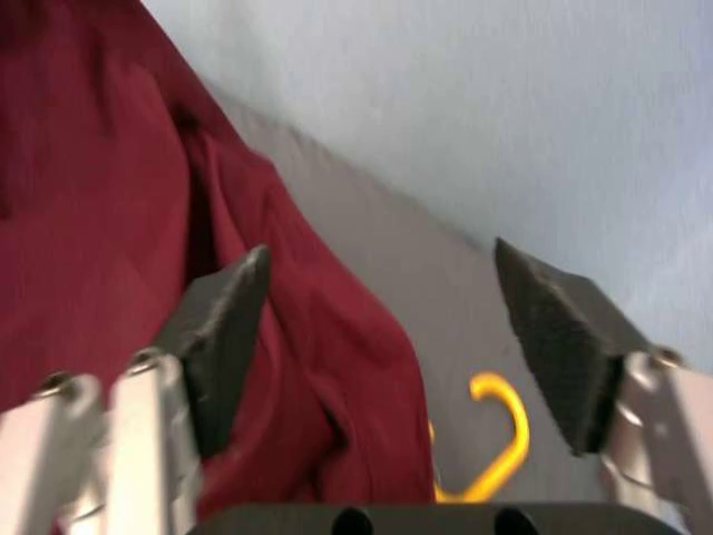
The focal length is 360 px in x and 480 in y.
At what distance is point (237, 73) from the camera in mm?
502

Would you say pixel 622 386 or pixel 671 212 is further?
pixel 671 212

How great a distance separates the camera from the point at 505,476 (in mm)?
293

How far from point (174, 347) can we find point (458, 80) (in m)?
0.371

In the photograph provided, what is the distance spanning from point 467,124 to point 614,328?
1.136 ft

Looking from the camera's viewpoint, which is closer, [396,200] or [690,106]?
[690,106]

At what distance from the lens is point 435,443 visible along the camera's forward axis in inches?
11.92

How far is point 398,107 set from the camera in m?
0.427

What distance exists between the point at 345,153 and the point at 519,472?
13.54 inches

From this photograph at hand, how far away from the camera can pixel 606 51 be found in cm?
31.5

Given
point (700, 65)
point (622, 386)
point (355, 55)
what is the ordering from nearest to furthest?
point (622, 386) → point (700, 65) → point (355, 55)

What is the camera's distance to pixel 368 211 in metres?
0.423

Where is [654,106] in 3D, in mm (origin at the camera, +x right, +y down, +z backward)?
(270, -110, -319)

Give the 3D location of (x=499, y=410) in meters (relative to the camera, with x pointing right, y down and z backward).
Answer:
(0.134, 0.097, -0.328)

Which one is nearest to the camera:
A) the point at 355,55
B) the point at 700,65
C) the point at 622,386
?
the point at 622,386

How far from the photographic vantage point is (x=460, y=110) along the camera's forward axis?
39.7 centimetres

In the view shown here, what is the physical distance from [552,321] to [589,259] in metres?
0.375

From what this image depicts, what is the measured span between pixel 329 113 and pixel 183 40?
0.781 feet

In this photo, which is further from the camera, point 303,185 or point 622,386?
point 303,185

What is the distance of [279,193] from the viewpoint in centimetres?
35.0

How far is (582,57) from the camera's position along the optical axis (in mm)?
325

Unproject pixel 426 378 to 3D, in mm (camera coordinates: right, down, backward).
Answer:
(67, 74, -330)

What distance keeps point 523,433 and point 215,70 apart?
0.514 meters
